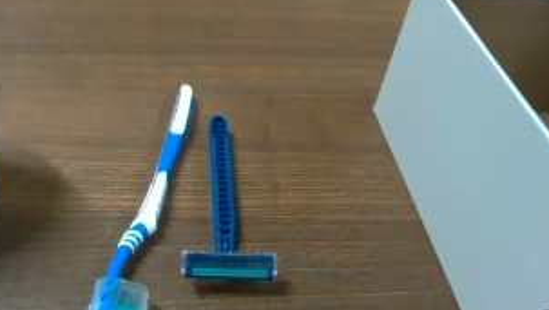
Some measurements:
Of the spot at pixel column 22, row 272 and the spot at pixel column 158, row 149, the shallower in depth is the spot at pixel column 22, row 272.
The spot at pixel column 57, row 107 appears at a camera distance of 13.7 inches.
A string stretched from the spot at pixel column 49, row 240 to the spot at pixel column 22, row 272 would measure 0.8 inches.
The estimated distance from the spot at pixel column 346, row 220 to the spot at pixel column 57, row 107 is 7.2 inches.
